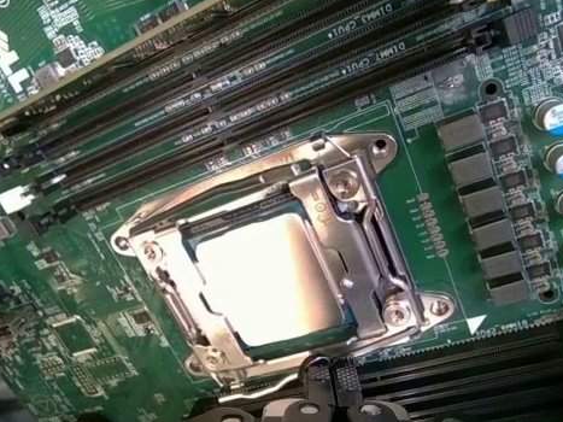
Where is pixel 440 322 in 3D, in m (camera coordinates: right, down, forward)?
(0.052, 0.037, 0.154)

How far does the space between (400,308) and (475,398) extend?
0.148 feet

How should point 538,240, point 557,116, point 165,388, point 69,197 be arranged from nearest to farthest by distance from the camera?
point 557,116 → point 538,240 → point 69,197 → point 165,388

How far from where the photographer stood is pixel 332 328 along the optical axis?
0.509 ft

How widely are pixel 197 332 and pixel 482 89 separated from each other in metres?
0.121

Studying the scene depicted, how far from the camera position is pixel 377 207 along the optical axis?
139 millimetres

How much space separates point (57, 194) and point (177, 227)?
0.043 metres

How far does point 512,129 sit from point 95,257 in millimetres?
143

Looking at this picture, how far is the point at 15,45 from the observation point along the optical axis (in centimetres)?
14.7

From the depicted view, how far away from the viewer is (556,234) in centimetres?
13.5

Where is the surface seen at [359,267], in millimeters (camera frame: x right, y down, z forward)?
(24, 17, 144)

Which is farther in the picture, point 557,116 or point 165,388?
point 165,388

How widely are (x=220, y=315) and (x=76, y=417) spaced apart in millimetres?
104

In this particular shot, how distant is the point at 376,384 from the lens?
0.538ft

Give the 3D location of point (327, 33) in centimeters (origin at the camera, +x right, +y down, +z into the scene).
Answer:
(1.2, -4.7, 12.7)

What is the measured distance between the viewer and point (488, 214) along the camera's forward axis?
0.435 feet

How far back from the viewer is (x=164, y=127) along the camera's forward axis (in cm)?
14.6

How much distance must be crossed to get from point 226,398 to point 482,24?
155 millimetres

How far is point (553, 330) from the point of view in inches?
5.64

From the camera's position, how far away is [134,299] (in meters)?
0.176

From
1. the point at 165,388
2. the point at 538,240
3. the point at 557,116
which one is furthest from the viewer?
the point at 165,388

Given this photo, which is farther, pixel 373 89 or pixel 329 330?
pixel 329 330
